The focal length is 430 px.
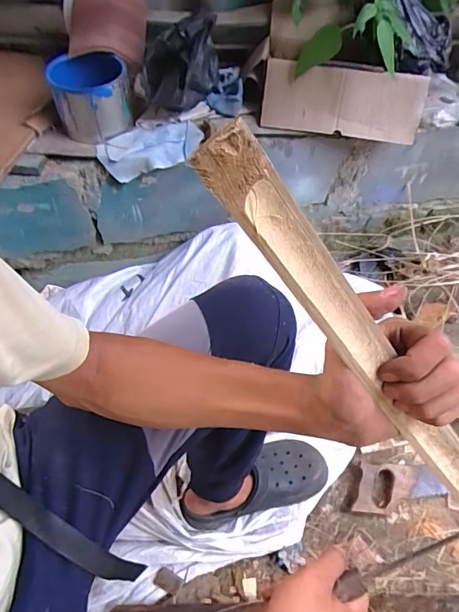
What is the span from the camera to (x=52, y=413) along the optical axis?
0.512 metres

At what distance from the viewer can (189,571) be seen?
30.92 inches

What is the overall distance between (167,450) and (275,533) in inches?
17.04

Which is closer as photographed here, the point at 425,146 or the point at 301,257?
the point at 301,257

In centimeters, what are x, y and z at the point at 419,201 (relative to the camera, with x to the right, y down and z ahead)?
(49.8, -27.4, 113.2)

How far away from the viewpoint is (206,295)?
49.1 centimetres

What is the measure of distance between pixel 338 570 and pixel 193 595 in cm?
51.2

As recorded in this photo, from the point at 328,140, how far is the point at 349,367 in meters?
0.800

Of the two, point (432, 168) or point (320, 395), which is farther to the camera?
point (432, 168)

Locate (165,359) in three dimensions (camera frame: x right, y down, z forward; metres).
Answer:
(-0.059, 0.049, 0.399)

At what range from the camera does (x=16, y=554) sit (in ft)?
1.400

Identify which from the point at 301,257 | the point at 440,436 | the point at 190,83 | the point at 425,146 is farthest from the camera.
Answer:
the point at 425,146

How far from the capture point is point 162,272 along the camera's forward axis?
1.029m

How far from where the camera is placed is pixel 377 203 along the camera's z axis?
1.111m

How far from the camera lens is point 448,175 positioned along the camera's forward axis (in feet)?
3.543

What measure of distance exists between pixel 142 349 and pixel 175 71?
2.216 feet

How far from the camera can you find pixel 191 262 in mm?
983

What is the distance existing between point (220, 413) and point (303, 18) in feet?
3.130

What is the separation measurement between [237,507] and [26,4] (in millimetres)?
1200

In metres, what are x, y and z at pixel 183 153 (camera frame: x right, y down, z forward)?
(-0.096, -0.319, 0.904)

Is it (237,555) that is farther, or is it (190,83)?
(190,83)

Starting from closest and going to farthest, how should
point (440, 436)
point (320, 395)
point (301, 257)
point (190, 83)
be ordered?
point (301, 257), point (320, 395), point (440, 436), point (190, 83)

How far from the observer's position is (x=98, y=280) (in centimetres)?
108.4
